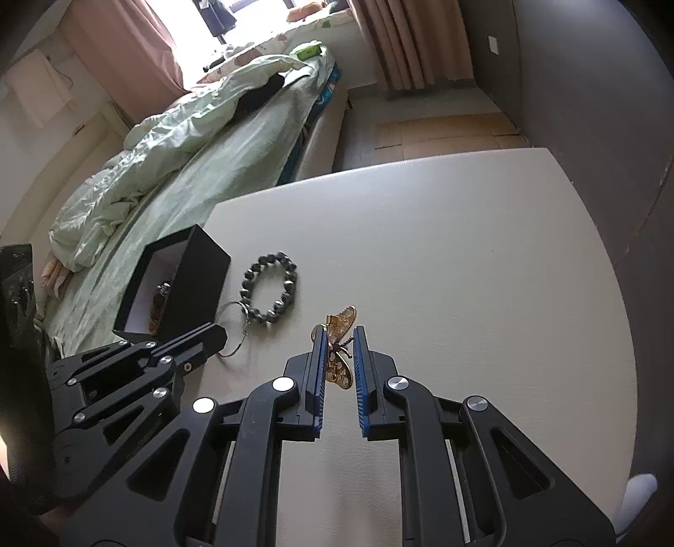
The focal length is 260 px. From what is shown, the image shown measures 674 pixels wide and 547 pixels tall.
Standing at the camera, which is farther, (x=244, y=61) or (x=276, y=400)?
(x=244, y=61)

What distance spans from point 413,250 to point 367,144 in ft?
3.52

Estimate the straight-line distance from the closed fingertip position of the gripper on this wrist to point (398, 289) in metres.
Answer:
0.07

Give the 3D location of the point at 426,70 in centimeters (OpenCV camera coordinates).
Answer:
(50.5, -113.3, 108.5)

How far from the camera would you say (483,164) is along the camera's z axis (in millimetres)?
211

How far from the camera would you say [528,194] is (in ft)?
0.57

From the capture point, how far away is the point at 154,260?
0.26 meters

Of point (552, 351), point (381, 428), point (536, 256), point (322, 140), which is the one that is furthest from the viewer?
point (322, 140)

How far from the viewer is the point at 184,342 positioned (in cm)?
13.0

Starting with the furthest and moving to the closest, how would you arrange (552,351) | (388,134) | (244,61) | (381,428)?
1. (244,61)
2. (388,134)
3. (552,351)
4. (381,428)

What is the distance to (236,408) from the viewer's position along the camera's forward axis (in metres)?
0.07

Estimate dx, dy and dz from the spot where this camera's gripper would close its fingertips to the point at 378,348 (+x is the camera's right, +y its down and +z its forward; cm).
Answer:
(2.5, 1.4, 3.3)

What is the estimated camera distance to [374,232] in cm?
21.6

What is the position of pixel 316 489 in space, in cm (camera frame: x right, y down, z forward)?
(-1.3, 13.8, 11.8)

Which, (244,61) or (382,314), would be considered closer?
(382,314)

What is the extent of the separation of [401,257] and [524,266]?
95 mm

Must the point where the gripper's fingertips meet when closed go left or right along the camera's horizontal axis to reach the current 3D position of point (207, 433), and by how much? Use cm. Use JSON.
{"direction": "left", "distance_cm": 3.5}

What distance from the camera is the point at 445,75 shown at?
1107 mm

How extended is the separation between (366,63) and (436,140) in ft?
2.61

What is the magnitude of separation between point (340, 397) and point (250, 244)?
18.7 centimetres

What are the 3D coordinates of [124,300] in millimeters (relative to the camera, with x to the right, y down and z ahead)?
(-234, 34, 213)

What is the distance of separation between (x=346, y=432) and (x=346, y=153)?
1.17m

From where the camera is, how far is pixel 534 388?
0.348 feet

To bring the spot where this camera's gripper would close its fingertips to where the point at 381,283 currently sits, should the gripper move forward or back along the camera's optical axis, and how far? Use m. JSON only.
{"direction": "forward", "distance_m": 0.058}

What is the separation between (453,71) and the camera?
1.07 metres

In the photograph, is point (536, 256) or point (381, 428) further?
point (536, 256)

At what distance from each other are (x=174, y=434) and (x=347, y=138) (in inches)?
52.92
